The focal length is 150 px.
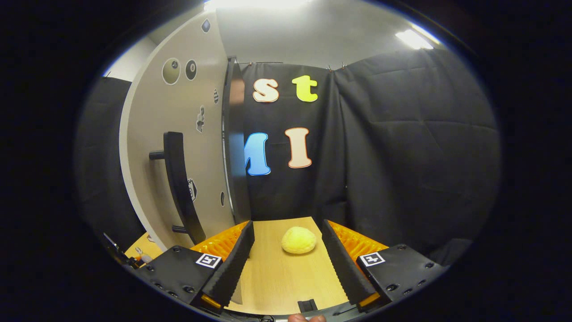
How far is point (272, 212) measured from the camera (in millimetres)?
957

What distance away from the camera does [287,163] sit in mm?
947

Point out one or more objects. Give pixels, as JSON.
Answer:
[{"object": "black handle", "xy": [178, 183]}]

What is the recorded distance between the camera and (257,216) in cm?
93.2

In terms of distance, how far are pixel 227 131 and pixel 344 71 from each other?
105.4 centimetres

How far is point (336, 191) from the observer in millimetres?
945

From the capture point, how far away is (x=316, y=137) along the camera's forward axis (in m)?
0.977

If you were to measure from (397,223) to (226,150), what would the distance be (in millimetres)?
915

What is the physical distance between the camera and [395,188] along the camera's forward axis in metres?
0.598

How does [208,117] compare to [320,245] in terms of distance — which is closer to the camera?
[208,117]

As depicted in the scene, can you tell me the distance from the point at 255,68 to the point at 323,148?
2.725 feet

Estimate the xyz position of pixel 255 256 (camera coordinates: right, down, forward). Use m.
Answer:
(-0.146, 0.495, 0.533)

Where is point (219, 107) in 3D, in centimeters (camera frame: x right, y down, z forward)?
(-18.1, -17.6, 32.8)

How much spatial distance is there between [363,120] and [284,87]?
59.7cm

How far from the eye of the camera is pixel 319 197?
101.0 cm

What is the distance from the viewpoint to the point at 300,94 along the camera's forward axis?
0.926 meters

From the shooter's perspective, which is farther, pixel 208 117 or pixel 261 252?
pixel 261 252

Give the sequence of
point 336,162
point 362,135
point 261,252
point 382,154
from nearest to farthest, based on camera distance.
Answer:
point 261,252, point 382,154, point 362,135, point 336,162
